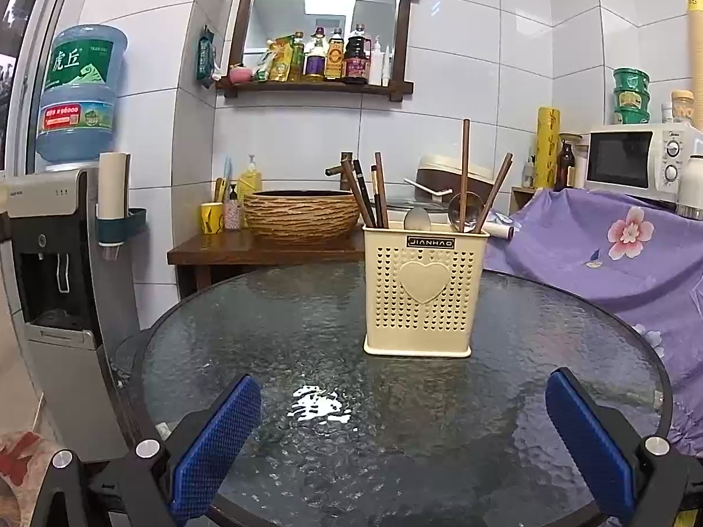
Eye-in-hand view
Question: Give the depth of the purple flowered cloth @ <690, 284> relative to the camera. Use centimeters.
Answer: 62.8 cm.

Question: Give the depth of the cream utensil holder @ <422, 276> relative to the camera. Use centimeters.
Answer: 40.6 cm.

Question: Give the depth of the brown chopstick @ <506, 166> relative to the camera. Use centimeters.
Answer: 43.4 cm.

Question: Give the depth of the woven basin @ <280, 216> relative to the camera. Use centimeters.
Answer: 96.0 cm.

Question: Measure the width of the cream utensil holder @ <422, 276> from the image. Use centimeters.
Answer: 13.1 cm.

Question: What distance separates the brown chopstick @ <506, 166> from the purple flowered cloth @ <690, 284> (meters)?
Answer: 0.588 m.

